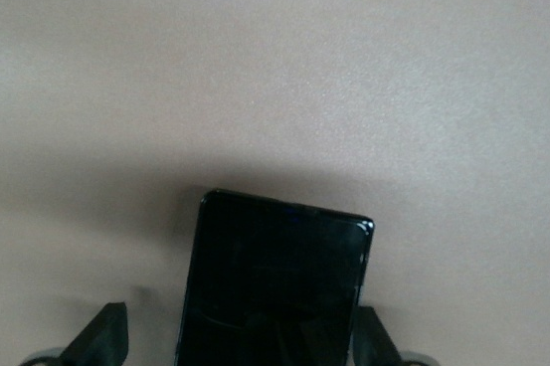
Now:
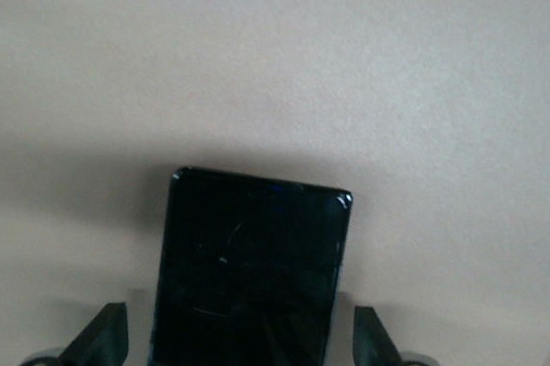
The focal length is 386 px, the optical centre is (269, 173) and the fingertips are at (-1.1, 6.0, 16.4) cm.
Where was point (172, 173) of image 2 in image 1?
[202, 197]
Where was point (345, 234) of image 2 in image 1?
[366, 259]
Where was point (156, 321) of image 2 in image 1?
[182, 333]
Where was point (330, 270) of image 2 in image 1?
[351, 293]
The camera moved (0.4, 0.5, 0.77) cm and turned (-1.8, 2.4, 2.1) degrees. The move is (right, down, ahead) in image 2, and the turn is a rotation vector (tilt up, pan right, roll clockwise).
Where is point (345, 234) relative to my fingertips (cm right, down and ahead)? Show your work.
Match in image 1: (366, 259)
Lens distortion: small
Without the rotation = (366, 259) rotated by (1.8, -2.4, -2.1) degrees = (351, 242)
Parallax in y = 242 - 234 = 8 px, too small to triangulate
Estimated depth ≈ 15.0 cm
Right of the camera = (x - centre x) · depth / focal length = (345 - 269) · 15.0 / 386 = 3.0 cm
Down from the camera = (y - centre y) · depth / focal length = (234 - 173) · 15.0 / 386 = 2.4 cm
Offset = (right, down, depth) - fingertips = (3.0, 2.4, 15.0) - (-1.1, 6.0, 16.4) = (4.1, -3.6, -1.4) cm
Would the fingertips close on that exact spot? no
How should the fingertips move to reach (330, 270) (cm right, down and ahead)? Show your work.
Match in image 1: (351, 293)
Lens distortion: small
Without the rotation = (351, 293) rotated by (1.8, -2.4, -2.1) degrees = (338, 276)
Parallax in x = 338 - 330 = 8 px, too small to triangulate
Estimated depth ≈ 15.0 cm
Right of the camera = (x - centre x) · depth / focal length = (330 - 269) · 15.0 / 386 = 2.4 cm
Down from the camera = (y - centre y) · depth / focal length = (270 - 173) · 15.0 / 386 = 3.8 cm
Offset = (right, down, depth) - fingertips = (2.4, 3.8, 15.0) - (-1.1, 6.0, 16.4) = (3.5, -2.2, -1.4) cm
Would the fingertips close on that exact spot? no
